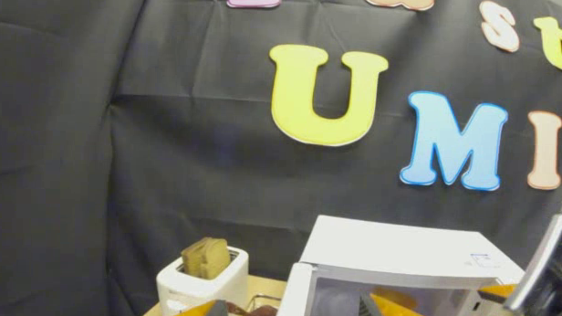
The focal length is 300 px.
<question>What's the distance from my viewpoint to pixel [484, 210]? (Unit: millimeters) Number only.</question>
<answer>771</answer>
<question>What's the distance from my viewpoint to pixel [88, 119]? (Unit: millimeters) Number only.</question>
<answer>703</answer>
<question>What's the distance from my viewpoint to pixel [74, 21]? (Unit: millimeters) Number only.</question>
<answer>570</answer>
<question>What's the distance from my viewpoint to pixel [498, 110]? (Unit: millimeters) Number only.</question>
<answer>773</answer>
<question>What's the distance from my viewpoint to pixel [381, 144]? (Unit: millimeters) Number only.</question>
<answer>814</answer>
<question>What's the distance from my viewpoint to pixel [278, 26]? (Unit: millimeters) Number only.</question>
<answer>855</answer>
